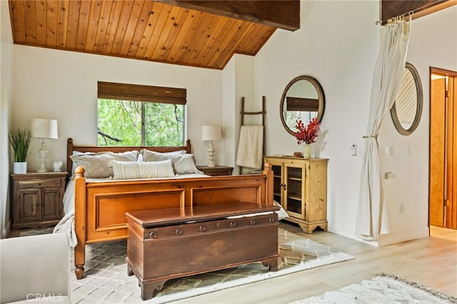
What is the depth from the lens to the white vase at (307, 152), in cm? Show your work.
Edges: (307, 144), (307, 158)
Actual size across the line of sight ≈ 20.7 cm
Apparent size = 158 - 144 = 14 px
Focal length ≈ 310 px
Distance = focal length * actual size / apparent size = 310 * 20.7 / 14 = 458.4 cm
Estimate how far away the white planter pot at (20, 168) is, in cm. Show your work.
Edges: (13, 167), (27, 167)
Actual size across the line of sight ≈ 19.0 cm
Apparent size = 27 - 13 = 14 px
Distance = focal length * actual size / apparent size = 310 * 19.0 / 14 = 420.7 cm
